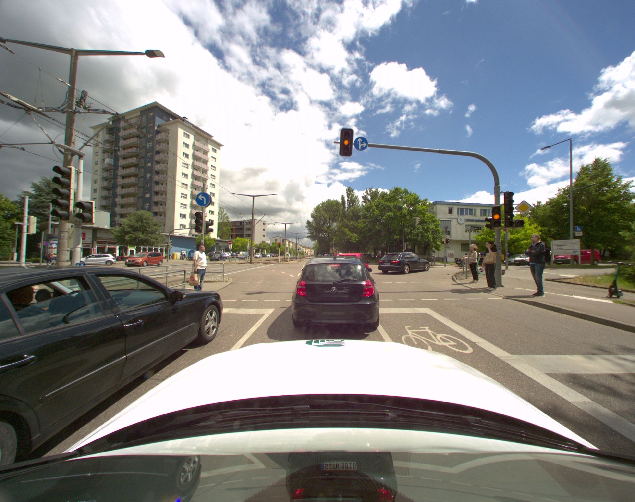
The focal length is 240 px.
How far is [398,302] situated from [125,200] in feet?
272

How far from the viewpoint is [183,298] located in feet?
10.6

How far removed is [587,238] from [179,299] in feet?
96.0

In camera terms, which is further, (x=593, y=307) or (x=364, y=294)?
(x=593, y=307)

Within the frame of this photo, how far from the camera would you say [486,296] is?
25.0 ft

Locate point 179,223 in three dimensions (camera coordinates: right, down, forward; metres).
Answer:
(-37.80, -6.85, 63.17)

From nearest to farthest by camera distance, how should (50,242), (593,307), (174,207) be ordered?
1. (593,307)
2. (50,242)
3. (174,207)

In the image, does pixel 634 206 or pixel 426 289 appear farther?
pixel 634 206

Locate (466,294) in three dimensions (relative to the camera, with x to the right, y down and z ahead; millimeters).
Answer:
(4821, 1494, 7936)

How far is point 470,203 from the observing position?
4250 centimetres

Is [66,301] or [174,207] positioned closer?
[66,301]

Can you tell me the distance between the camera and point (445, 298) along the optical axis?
288 inches

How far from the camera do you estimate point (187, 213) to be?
6526 cm

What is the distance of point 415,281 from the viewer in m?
11.5

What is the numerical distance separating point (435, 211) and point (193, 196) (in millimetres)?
41739

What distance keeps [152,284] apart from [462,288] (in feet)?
33.0

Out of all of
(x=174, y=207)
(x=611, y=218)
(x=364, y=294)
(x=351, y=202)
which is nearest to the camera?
(x=364, y=294)

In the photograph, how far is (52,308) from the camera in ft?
6.87

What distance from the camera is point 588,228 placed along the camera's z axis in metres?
18.8

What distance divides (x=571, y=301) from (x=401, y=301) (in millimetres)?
4563

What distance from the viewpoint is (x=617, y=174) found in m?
18.3

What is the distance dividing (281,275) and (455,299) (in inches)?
414

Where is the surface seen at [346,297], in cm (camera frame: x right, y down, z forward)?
(43, 83, 419)
